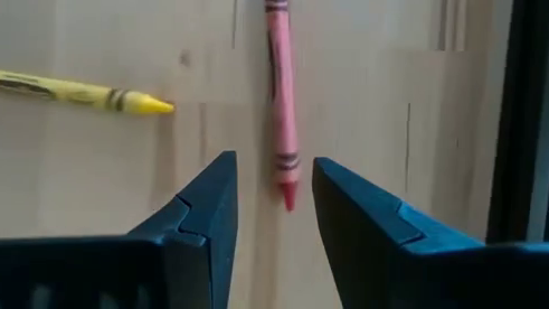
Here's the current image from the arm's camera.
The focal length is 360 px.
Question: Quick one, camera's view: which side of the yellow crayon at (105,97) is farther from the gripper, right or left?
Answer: Left.

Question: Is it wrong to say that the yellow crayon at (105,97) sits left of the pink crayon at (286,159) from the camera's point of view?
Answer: No.

